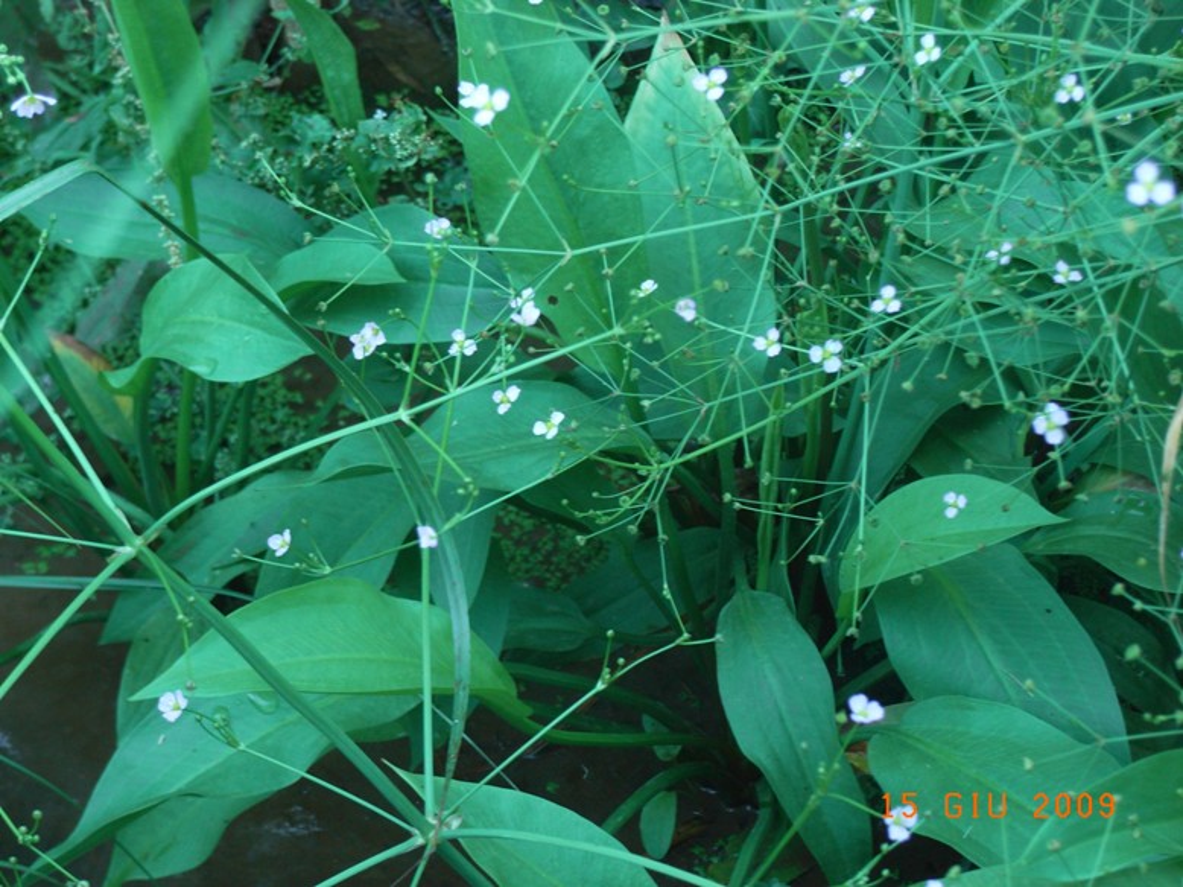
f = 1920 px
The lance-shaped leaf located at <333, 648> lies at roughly 80cm from the camera.
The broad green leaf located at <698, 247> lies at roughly 90cm from the camera.
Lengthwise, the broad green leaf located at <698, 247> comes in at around 19cm.
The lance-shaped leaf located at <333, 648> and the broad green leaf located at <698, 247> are 26cm apart.
